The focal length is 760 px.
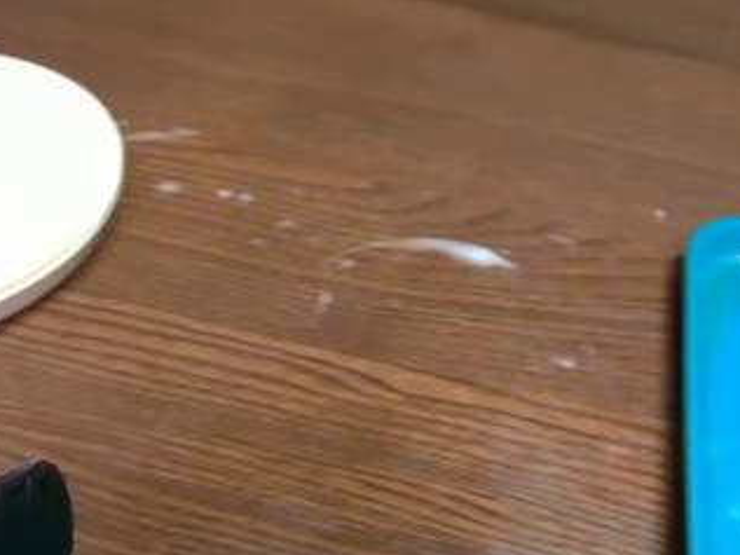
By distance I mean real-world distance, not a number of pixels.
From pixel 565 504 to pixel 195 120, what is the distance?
285 millimetres

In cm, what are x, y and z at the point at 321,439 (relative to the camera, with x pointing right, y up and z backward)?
(-1.7, -5.9, -28.4)

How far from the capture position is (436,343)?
0.32 meters

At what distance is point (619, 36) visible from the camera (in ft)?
1.90

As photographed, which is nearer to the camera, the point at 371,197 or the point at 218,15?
the point at 371,197

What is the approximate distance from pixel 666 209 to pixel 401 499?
0.24 m

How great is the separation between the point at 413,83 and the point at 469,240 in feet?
0.52

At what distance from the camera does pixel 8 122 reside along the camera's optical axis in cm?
37.7

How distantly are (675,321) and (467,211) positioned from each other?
4.63 inches

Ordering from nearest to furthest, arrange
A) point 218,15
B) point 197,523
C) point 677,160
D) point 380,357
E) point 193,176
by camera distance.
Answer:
point 197,523 < point 380,357 < point 193,176 < point 677,160 < point 218,15

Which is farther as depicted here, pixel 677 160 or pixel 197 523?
pixel 677 160

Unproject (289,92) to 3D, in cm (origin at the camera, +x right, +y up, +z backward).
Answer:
(-4.8, 11.3, -46.5)

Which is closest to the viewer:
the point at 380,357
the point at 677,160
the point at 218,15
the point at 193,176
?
the point at 380,357

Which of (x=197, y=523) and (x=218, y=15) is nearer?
(x=197, y=523)

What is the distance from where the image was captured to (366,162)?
1.370 feet

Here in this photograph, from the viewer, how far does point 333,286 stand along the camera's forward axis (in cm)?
34.3

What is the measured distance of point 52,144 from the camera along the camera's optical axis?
366 mm

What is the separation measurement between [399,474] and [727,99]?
40.3 cm

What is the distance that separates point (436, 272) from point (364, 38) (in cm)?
24.5

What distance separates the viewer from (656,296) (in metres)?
0.36

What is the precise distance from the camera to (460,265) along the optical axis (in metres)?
0.36

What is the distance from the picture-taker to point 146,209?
1.214 feet

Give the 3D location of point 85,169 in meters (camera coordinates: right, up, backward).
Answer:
(-0.126, 0.048, -0.348)
